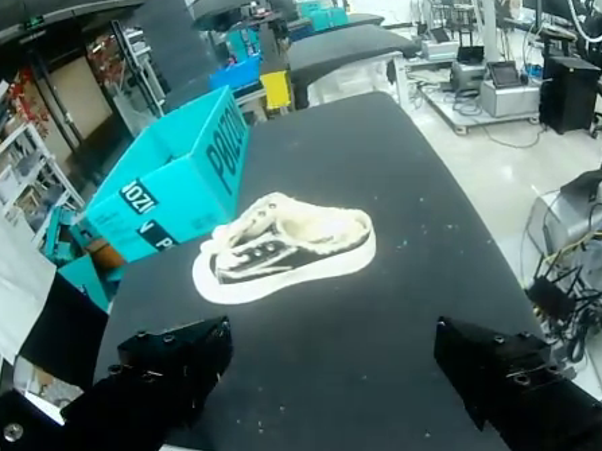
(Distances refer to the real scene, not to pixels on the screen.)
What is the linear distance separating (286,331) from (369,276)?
12.4 centimetres

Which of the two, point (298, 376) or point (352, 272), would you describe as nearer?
point (298, 376)

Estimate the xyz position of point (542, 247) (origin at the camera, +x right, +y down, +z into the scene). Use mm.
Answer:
(928, 86, 808)

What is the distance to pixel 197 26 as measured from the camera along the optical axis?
239 mm

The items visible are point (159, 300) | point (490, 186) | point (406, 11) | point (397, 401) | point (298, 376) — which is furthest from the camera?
point (406, 11)

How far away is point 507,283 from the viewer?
265 mm

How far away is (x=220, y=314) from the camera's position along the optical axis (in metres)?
0.381

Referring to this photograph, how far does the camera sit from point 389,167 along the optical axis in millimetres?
476

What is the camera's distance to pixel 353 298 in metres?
0.331

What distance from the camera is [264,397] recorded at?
277mm

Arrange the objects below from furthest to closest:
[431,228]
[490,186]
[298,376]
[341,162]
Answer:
1. [490,186]
2. [341,162]
3. [431,228]
4. [298,376]

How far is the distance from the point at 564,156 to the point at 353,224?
1.896m

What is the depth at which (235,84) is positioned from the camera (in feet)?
4.523

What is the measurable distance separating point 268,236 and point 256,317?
11.5 cm

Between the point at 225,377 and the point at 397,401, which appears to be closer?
the point at 397,401

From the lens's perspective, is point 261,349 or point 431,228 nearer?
point 261,349

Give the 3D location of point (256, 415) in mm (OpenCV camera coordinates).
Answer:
(-56, 211, 265)

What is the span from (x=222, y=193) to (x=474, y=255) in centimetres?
41.4

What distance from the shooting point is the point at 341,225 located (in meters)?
0.350

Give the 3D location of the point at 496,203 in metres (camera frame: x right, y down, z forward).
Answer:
(0.974, -0.110, 1.181)

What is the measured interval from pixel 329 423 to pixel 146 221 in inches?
17.56

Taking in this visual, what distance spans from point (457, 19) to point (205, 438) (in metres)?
4.243

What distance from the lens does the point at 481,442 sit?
6.52 inches
